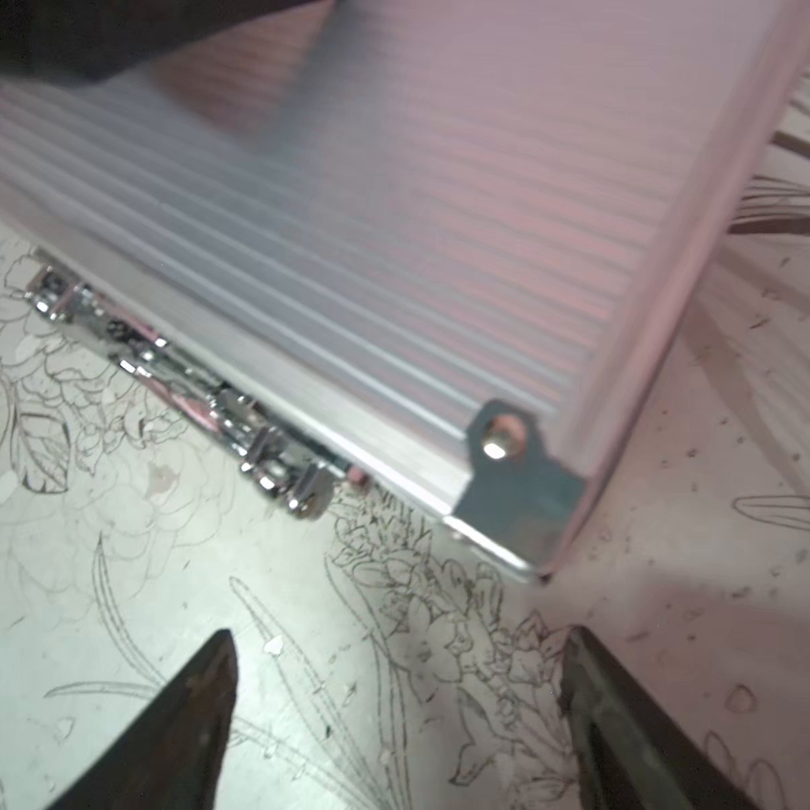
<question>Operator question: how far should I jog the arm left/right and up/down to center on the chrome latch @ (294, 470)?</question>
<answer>3.0 cm left / 1.4 cm up</answer>
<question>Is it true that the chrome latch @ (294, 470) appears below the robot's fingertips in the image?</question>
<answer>no</answer>
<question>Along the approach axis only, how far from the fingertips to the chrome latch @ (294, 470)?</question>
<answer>4.3 cm</answer>
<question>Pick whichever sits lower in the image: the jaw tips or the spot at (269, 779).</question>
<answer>the spot at (269, 779)</answer>
